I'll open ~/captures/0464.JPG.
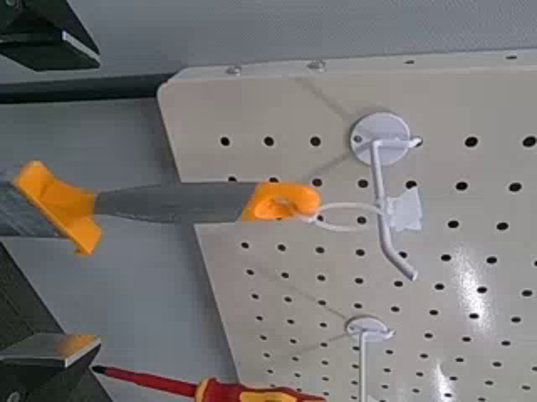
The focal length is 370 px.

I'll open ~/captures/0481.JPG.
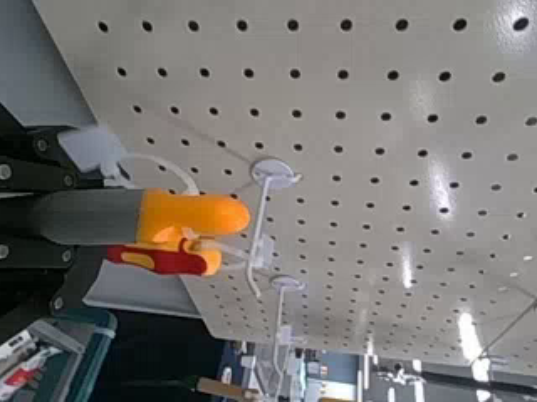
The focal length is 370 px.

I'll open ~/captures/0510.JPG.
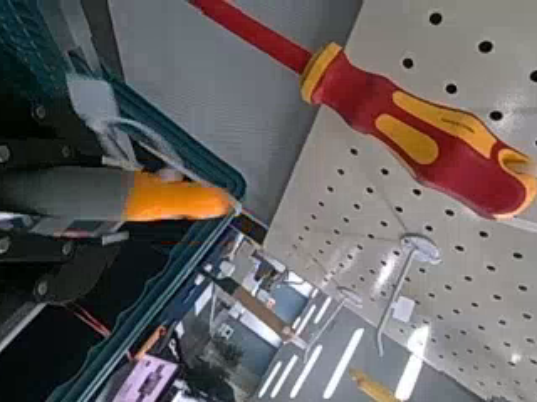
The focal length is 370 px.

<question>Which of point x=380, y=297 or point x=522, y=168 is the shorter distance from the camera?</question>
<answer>It looks like point x=522, y=168 is nearer.</answer>
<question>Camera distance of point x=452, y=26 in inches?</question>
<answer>Looks like 7.2 inches.</answer>
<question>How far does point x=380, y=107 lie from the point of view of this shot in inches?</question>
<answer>I'd estimate 5.5 inches.</answer>
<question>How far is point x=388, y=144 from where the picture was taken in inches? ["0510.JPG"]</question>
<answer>About 5.7 inches.</answer>
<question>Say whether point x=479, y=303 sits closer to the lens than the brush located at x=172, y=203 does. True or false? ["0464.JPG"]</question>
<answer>false</answer>
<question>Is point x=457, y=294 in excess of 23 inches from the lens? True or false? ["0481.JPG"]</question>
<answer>false</answer>
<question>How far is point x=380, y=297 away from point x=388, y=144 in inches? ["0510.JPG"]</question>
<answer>Estimated: 13.1 inches.</answer>
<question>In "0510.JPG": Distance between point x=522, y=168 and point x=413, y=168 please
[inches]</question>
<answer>Around 1.5 inches.</answer>
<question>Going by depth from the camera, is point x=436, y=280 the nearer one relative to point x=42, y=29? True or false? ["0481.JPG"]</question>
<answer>false</answer>
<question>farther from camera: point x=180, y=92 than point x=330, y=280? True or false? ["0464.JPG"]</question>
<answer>false</answer>
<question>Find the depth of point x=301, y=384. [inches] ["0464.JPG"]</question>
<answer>That's 14.9 inches.</answer>
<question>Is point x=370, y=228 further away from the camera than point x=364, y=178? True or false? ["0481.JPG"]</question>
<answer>true</answer>
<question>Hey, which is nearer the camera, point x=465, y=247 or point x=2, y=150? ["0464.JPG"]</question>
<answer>Closer: point x=465, y=247</answer>
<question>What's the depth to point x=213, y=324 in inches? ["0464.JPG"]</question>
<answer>Estimated at 15.9 inches.</answer>
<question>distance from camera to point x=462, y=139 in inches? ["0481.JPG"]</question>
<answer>The depth is 9.3 inches.</answer>
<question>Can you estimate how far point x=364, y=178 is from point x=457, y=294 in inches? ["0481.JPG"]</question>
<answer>My estimate is 7.9 inches.</answer>
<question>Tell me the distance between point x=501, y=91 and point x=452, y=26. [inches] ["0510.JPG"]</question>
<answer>It comes to 1.7 inches.</answer>
